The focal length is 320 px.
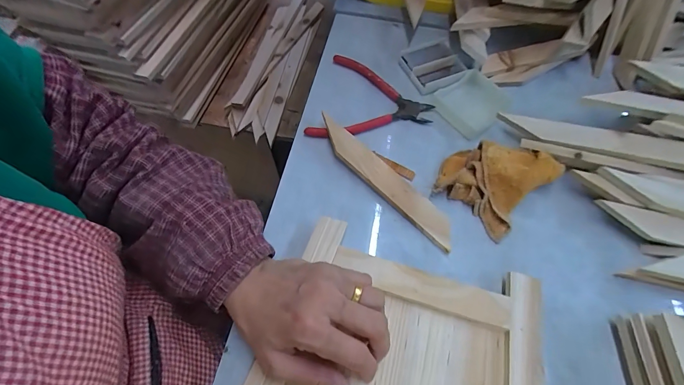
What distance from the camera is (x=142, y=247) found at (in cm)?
24.4

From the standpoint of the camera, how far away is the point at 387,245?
0.32 meters

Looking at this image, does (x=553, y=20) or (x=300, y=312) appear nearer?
(x=300, y=312)

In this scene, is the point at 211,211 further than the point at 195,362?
No

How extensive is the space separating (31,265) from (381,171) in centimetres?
26.7

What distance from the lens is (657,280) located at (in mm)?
299

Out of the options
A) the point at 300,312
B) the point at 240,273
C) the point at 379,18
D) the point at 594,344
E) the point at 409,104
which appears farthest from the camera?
the point at 379,18

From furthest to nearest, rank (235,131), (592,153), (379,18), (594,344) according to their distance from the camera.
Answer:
(235,131)
(379,18)
(592,153)
(594,344)

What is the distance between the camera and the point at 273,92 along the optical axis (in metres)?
0.72

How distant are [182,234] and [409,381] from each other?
209mm

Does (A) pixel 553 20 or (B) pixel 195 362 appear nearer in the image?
(B) pixel 195 362

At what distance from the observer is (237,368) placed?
26.1 centimetres

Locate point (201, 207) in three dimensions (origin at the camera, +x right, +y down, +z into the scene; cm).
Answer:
(-10.4, 1.1, 24.1)

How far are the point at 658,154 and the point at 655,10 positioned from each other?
0.729 feet

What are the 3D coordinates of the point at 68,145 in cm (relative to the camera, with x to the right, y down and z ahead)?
(-19.3, -3.3, 22.8)

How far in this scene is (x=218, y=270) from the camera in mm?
245

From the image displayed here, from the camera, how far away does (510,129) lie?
0.38 metres

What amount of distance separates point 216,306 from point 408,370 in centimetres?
16.1

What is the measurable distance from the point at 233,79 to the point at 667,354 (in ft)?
2.60

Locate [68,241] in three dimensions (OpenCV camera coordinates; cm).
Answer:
(-15.1, 2.7, 17.9)

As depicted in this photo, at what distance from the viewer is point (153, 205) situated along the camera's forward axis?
24.3 centimetres

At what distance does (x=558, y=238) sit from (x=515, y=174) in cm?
8.0

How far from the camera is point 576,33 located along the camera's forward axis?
15.60 inches
